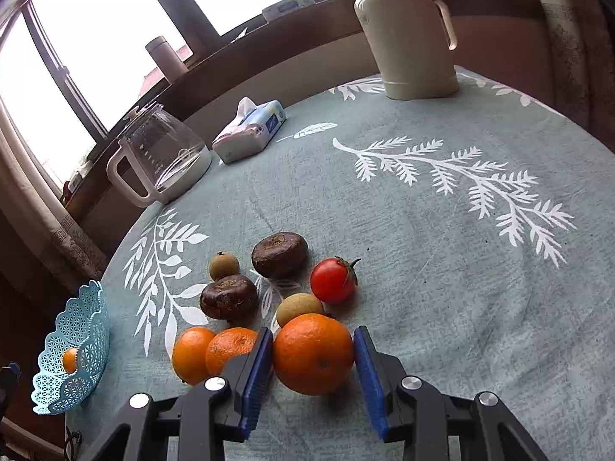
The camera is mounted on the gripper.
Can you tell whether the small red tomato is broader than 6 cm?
no
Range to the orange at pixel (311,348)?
10.8 cm
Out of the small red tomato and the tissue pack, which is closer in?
the small red tomato
